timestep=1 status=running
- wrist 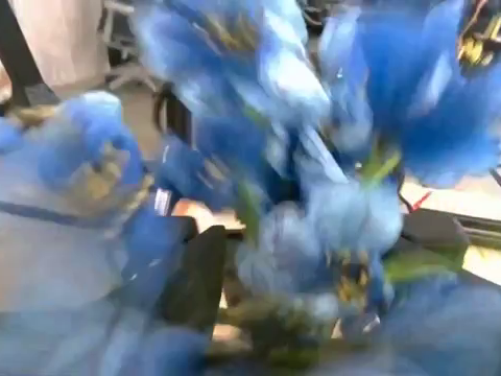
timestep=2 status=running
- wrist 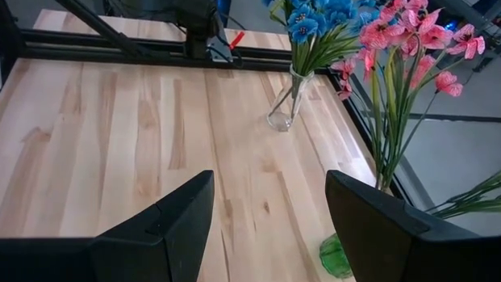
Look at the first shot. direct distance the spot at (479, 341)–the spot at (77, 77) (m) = 3.58
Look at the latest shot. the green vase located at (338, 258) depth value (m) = 0.40
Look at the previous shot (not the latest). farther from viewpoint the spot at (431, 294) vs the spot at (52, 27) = spot at (52, 27)
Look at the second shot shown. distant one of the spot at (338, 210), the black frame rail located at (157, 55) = black frame rail located at (157, 55)
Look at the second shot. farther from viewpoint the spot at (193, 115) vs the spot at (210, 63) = spot at (210, 63)
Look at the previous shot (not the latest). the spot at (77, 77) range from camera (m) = 3.10
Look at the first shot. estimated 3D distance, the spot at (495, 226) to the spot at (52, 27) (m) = 3.23
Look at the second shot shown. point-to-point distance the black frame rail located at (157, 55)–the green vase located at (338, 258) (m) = 0.55
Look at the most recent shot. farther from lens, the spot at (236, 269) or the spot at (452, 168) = spot at (452, 168)
